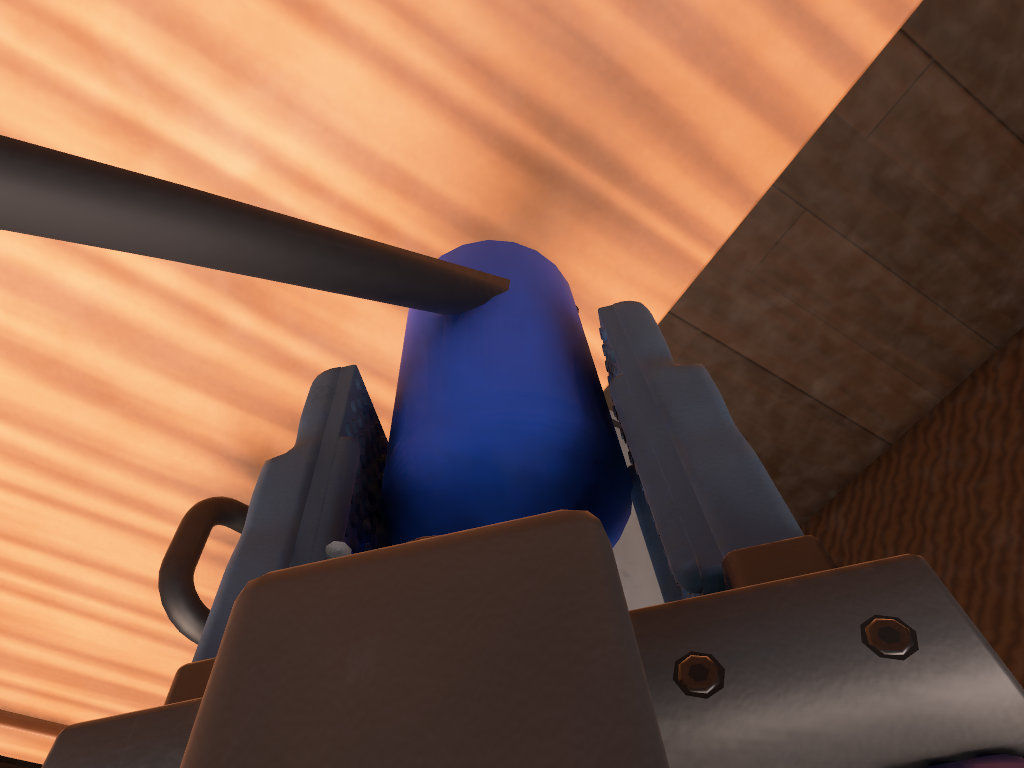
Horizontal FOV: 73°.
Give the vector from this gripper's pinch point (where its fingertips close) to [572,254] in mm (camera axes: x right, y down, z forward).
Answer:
(27, -48, 92)

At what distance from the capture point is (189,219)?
4.03 inches

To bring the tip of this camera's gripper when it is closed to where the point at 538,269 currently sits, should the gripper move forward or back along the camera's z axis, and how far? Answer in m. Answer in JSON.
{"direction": "forward", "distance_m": 0.024}

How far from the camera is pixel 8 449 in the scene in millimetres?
278

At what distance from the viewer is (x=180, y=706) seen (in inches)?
2.94

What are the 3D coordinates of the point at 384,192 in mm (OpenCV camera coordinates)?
(-43, -65, 233)

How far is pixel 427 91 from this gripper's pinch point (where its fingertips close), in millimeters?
112

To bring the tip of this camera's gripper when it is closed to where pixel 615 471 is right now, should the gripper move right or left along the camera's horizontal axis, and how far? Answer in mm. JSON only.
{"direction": "right", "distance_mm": 24}

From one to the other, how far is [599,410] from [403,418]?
0.127 feet

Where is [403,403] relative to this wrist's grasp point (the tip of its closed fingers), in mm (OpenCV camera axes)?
(-17, 4, -16)

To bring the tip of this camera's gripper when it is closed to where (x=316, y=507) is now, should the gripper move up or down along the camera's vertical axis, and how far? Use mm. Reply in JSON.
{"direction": "down", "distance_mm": 20}

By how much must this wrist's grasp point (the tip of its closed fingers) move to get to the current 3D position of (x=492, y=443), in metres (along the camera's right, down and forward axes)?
(0.002, 0.010, -0.039)

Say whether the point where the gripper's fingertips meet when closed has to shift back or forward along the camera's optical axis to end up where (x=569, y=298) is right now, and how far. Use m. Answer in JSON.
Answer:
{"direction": "forward", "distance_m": 0.026}

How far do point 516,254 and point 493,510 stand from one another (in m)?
0.088

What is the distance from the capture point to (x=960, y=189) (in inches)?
40.54

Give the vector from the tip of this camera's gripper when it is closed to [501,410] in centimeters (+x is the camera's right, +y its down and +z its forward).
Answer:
(0.3, 0.4, -3.6)

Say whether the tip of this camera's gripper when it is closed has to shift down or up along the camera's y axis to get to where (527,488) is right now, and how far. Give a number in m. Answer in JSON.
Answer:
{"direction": "down", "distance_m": 0.017}

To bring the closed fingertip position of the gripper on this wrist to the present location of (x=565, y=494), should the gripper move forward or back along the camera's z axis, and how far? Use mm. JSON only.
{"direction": "back", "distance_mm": 39}

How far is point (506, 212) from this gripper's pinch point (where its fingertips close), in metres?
0.101
